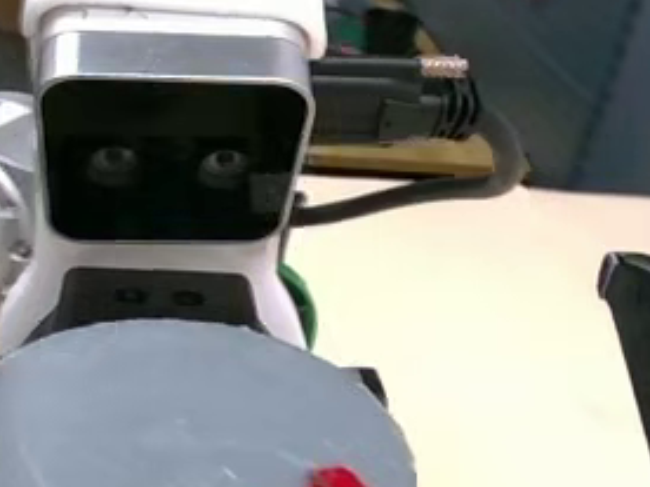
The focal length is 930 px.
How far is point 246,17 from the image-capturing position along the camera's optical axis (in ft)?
0.460

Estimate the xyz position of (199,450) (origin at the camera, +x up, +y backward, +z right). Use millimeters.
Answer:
(-18, -83, -11)

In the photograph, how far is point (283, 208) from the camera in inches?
6.05

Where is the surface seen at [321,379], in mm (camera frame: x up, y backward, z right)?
(-14, -97, -1)

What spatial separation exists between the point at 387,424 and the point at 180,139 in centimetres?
6.3

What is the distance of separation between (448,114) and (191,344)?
80 mm

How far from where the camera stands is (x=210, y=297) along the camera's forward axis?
0.160 m

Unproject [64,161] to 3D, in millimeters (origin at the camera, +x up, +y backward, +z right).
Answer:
(13, -139, -39)

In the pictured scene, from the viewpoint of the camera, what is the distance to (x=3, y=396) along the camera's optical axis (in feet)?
0.285

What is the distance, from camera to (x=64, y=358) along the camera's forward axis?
0.093m

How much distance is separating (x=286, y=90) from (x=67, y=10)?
0.111 feet

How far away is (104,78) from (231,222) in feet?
0.119

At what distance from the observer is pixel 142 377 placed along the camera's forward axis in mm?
91

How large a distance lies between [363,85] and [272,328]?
0.045 meters

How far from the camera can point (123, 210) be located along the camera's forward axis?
0.488 ft

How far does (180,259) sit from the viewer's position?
16.0 centimetres

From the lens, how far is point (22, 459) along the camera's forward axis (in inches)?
3.13
